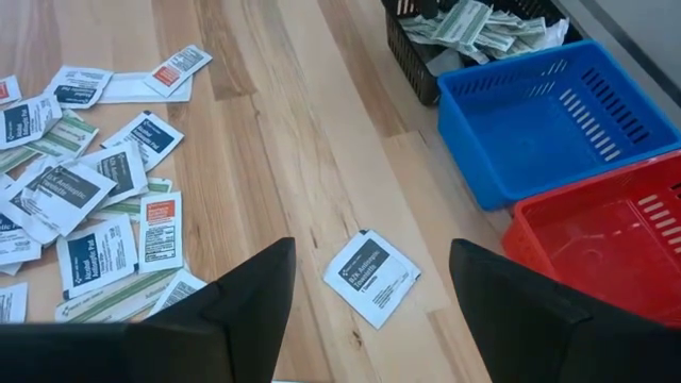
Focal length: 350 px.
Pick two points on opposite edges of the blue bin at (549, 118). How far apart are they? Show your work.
Physical size ≈ 15.1 cm
Edges: (449, 149), (636, 85)
Size in the image = √((636 - 449)² + (149 - 85)²) = 198 px
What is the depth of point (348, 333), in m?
0.239
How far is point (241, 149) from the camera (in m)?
0.299
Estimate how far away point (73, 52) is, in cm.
33.8
